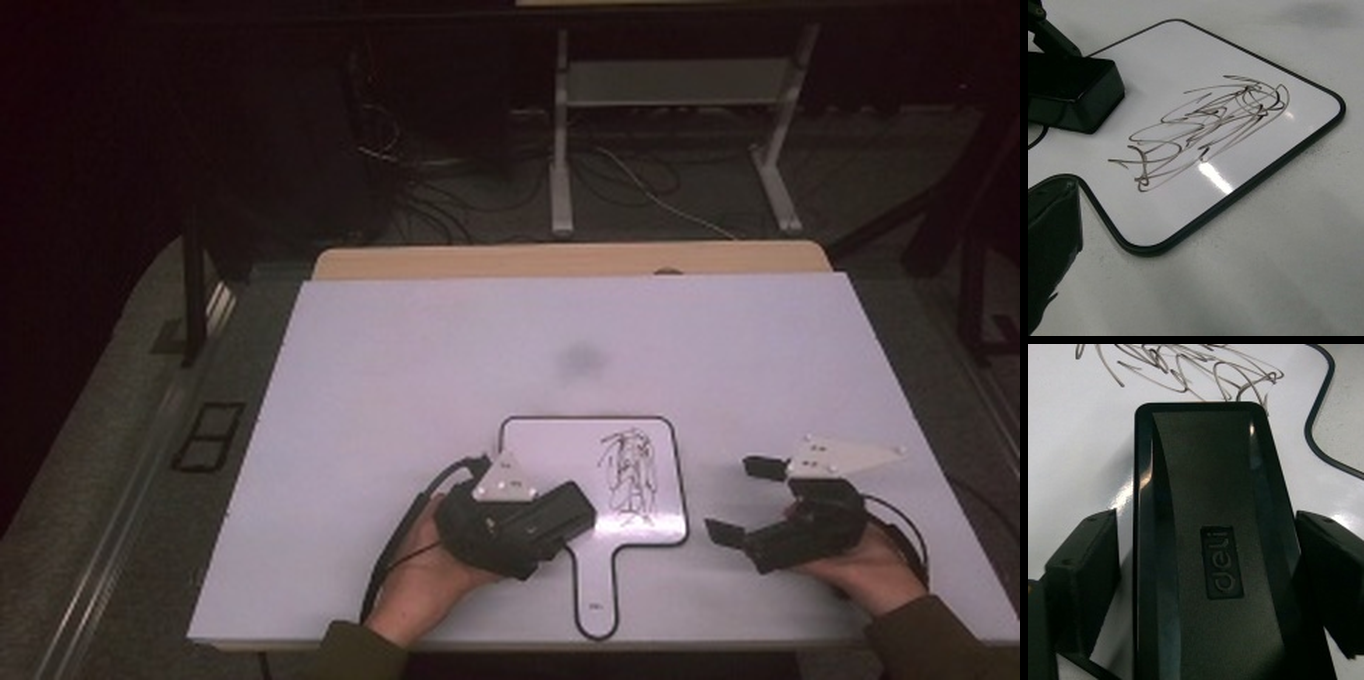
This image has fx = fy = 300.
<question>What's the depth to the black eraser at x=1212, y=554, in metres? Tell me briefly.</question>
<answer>Somewhere near 0.077 m.</answer>
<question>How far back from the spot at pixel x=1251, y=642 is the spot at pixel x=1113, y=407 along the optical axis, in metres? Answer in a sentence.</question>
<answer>I'd say 0.079 m.</answer>
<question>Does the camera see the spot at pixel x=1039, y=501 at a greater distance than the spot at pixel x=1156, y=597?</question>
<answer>Yes</answer>
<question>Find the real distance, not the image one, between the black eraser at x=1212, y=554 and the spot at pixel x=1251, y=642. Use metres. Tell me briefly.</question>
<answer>Just about 0.022 m.</answer>
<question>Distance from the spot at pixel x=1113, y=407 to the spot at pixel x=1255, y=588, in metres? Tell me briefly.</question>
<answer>Roughly 0.115 m.</answer>
